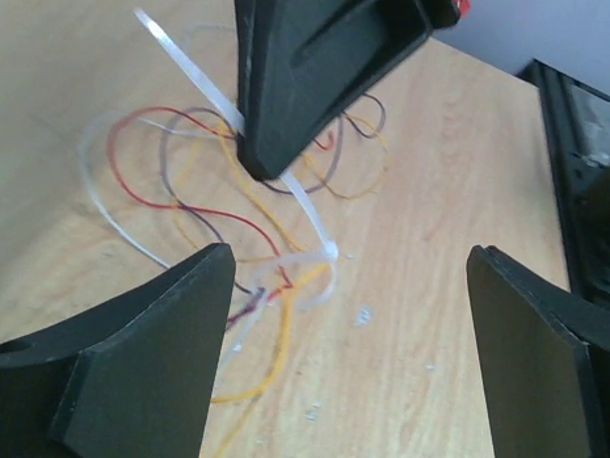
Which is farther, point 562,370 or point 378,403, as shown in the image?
point 378,403

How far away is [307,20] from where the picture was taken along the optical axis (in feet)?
0.527

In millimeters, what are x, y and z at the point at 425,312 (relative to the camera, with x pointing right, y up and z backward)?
(83, -58, -352)

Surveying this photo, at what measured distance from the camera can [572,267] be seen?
431 mm

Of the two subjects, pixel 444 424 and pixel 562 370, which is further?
pixel 444 424

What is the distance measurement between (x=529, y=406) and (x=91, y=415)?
7.4 centimetres

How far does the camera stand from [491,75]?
62.2 centimetres

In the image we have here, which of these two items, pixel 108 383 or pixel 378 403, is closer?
pixel 108 383

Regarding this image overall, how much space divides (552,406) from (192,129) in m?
0.352

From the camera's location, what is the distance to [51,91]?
0.373 meters

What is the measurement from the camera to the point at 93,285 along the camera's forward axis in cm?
29.3

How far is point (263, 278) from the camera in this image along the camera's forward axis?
32.9 cm

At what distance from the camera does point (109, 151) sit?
1.165ft

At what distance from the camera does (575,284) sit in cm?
41.8

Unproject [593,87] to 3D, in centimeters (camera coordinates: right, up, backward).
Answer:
(42.1, 20.6, -70.3)

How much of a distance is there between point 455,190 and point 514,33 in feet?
1.201

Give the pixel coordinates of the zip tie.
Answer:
(189, 67)
